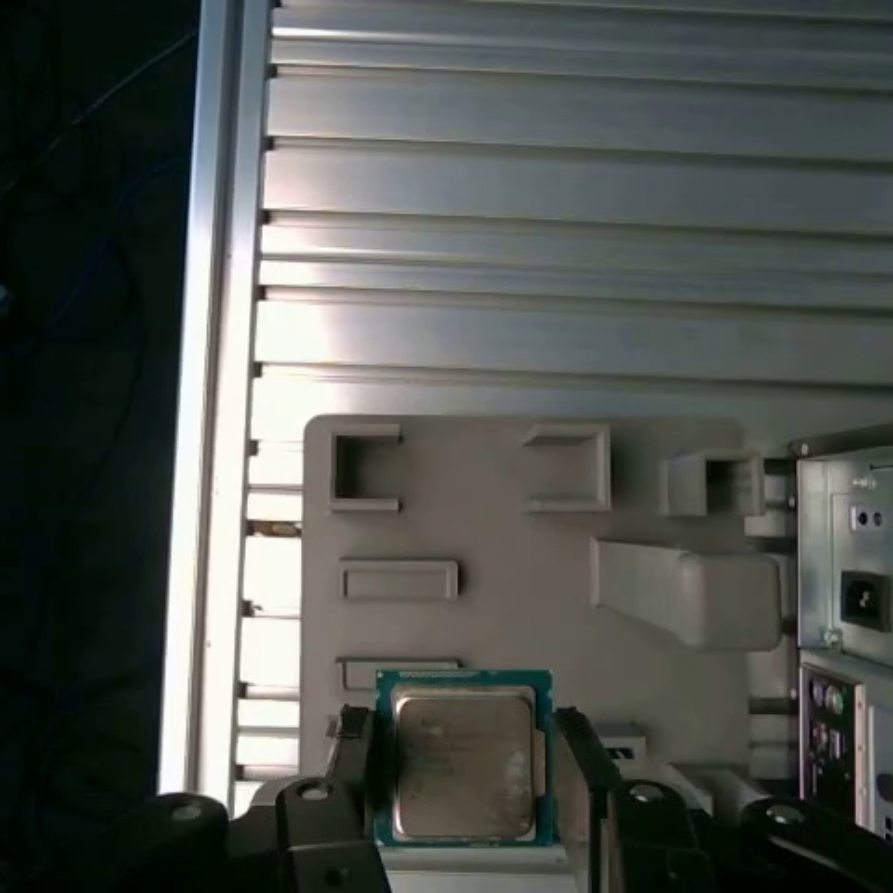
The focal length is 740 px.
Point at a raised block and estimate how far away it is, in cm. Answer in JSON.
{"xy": [687, 590], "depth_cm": 22.4}
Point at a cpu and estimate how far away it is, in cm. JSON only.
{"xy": [464, 761], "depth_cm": 15.2}
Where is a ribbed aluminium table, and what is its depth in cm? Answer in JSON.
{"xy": [560, 222], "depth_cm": 38.1}
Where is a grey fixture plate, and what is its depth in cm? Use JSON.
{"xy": [525, 559], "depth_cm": 35.9}
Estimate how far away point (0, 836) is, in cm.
115.3
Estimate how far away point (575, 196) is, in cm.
38.2
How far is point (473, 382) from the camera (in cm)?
37.4
